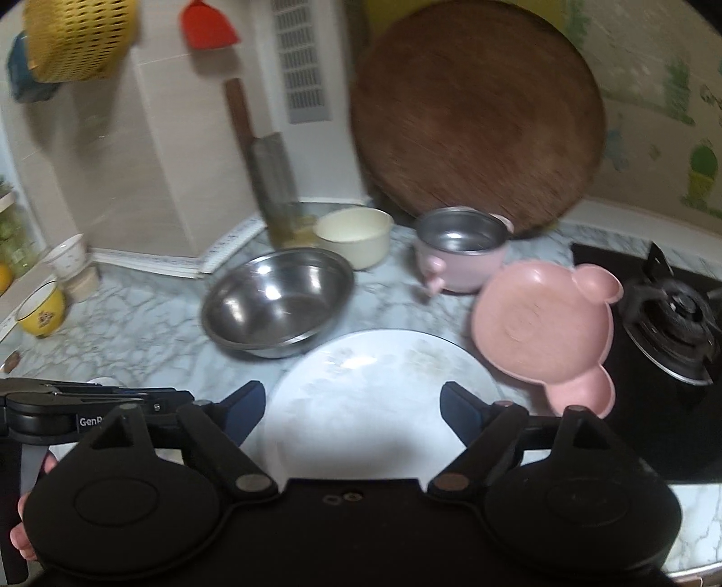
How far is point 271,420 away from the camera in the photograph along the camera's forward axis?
0.895 ft

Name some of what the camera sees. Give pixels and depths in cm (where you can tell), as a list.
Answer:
- white flowered plate (384, 361): 32.4 cm
- cream bowl (354, 235)
- yellow cup (43, 312)
- round wooden board (479, 113): 38.1 cm
- gas stove (677, 312)
- cleaver (275, 181): 52.3 cm

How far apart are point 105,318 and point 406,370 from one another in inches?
21.23

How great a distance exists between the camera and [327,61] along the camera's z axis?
1.344 feet

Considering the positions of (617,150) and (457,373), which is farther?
(617,150)

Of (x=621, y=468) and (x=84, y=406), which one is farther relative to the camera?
(x=84, y=406)

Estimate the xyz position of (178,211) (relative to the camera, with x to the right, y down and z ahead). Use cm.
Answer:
(-23.2, -12.5, 38.8)

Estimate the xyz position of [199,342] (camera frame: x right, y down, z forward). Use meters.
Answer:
(-0.205, 0.047, 0.411)

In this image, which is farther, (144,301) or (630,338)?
(144,301)

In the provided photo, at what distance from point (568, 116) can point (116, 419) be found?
52.2 centimetres

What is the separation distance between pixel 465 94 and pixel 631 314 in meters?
0.352

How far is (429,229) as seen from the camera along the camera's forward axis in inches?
17.43

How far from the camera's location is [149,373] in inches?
14.75

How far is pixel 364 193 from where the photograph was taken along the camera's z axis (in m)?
0.550

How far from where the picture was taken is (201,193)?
1.356 ft

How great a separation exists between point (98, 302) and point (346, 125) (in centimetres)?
58.6

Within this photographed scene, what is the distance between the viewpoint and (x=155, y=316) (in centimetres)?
47.2

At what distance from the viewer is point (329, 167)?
1.750 feet
